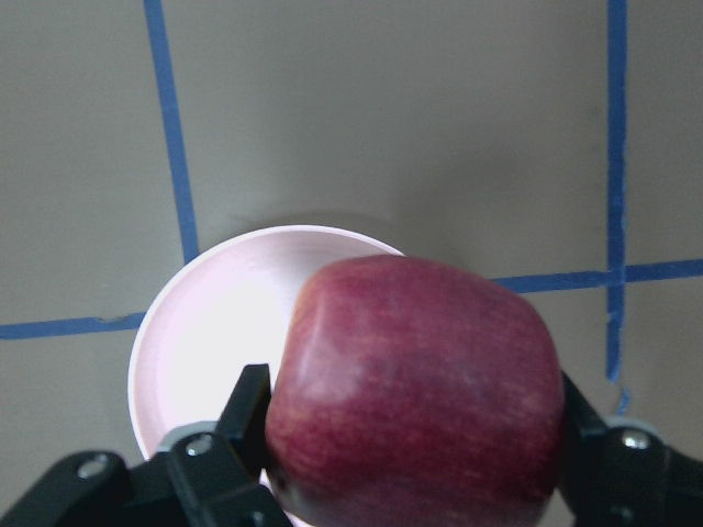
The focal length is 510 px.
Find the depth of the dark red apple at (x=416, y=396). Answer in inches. about 4.6 inches
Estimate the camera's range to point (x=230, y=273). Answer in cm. about 28.7 centimetres
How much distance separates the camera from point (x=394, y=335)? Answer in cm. about 12.5 centimetres
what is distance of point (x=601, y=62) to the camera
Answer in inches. about 10.6 inches
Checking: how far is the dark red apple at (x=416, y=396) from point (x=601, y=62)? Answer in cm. about 23.2 centimetres
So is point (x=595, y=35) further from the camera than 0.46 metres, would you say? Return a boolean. false
